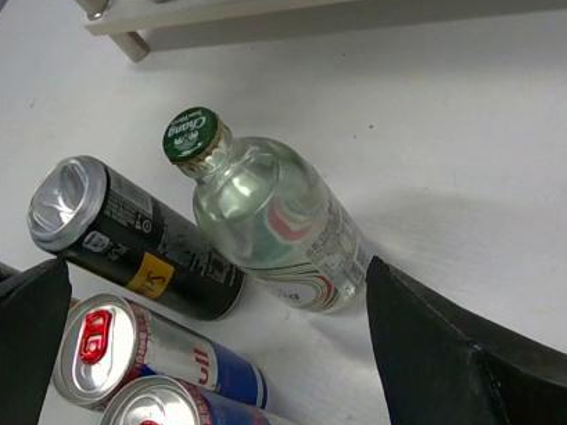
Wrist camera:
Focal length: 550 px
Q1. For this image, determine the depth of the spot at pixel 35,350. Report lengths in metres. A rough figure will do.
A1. 0.12 metres.

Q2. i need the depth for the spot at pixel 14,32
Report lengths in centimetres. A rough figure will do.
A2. 71 centimetres.

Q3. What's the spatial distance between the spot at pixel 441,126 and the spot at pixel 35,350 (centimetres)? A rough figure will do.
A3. 31 centimetres.

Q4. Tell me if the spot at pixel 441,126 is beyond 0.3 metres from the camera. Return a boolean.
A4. True

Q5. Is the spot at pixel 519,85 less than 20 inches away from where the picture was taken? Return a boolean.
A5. True

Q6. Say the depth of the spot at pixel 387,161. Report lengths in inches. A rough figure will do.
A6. 15 inches.

